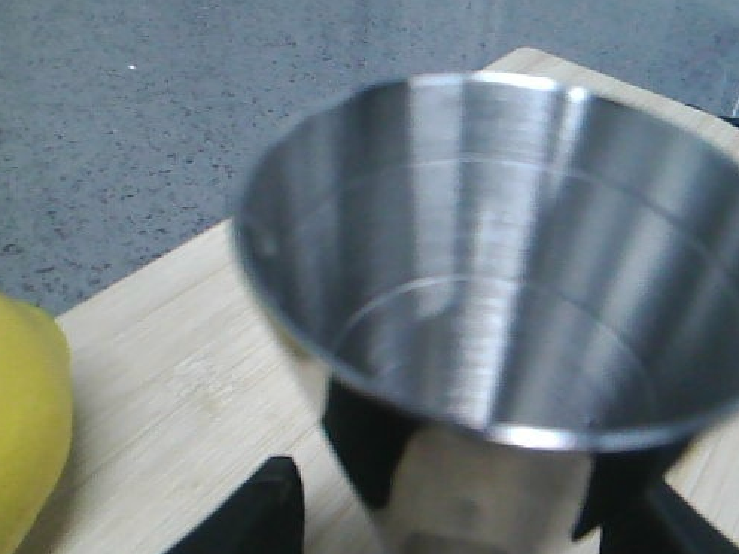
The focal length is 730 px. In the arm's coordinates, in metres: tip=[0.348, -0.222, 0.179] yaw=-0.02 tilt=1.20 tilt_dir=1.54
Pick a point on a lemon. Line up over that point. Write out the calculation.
Lemon: at (27, 381)
Where the gripper would land: (457, 509)
Offset right in the image ≈ -0.076 m
Offset up in the image ≈ 0.022 m
Image right, in the arm's axes = (cos(yaw), sin(yaw)) = (cos(-0.02), sin(-0.02)) = (1.000, -0.020)
Image up, in the arm's axes = (-sin(yaw), cos(yaw)) = (0.020, 1.000)
Move = offset right * image right + offset up * image up = -0.076 * (1.000, -0.020) + 0.022 * (0.020, 1.000) = (-0.076, 0.024) m
New position = tip + move = (0.348, -0.222) + (-0.076, 0.024) = (0.272, -0.198) m
Length of the move = sqrt((-0.076)^2 + 0.024^2) = 0.080 m
Lined up already (within 0.02 m)? 0.080 >= 0.02, so no
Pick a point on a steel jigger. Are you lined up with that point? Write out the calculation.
Steel jigger: at (537, 285)
Where the gripper would land: (457, 509)
Offset right in the image ≈ 0.005 m
Offset up in the image ≈ 0.004 m
Image right, in the arm's axes = (cos(yaw), sin(yaw)) = (cos(-0.02), sin(-0.02)) = (1.000, -0.020)
Image up, in the arm's axes = (-sin(yaw), cos(yaw)) = (0.020, 1.000)
Move = offset right * image right + offset up * image up = 0.005 * (1.000, -0.020) + 0.004 * (0.020, 1.000) = (0.005, 0.004) m
New position = tip + move = (0.348, -0.222) + (0.005, 0.004) = (0.353, -0.218) m
Length of the move = sqrt(0.005^2 + 0.004^2) = 0.006 m
Lined up (within 0.02 m)? 0.006 < 0.02, so yes
